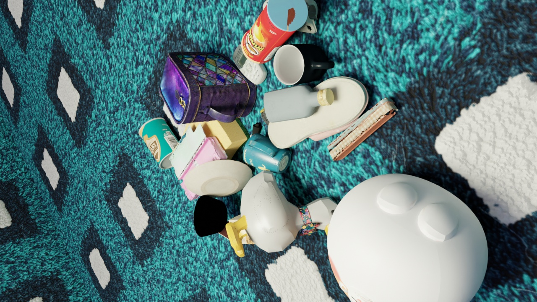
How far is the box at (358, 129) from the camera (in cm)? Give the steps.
Endpoints: (330, 156), (393, 102)
True span ≈ 17.5 cm
Span in the image = sqrt((393 - 330)^2 + (156 - 102)^2) = 83 px
Focal length ≈ 380 px
Depth = focal length * true span / span in the image = 380 * 17.5 / 83 = 80.1 cm
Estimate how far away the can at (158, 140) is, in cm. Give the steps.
Endpoints: (144, 123), (172, 167)
True span ≈ 17.4 cm
Span in the image = sqrt((172 - 144)^2 + (167 - 123)^2) = 52 px
Depth = focal length * true span / span in the image = 380 * 17.4 / 52 = 127.2 cm
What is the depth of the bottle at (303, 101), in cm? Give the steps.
Endpoints: (263, 108), (333, 96)
True span ≈ 15.4 cm
Span in the image = sqrt((333 - 263)^2 + (108 - 96)^2) = 71 px
Depth = focal length * true span / span in the image = 380 * 15.4 / 71 = 82.4 cm
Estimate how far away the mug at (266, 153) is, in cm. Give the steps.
Endpoints: (244, 144), (289, 165)
True span ≈ 12.4 cm
Span in the image = sqrt((289 - 244)^2 + (165 - 144)^2) = 50 px
Depth = focal length * true span / span in the image = 380 * 12.4 / 50 = 94.2 cm
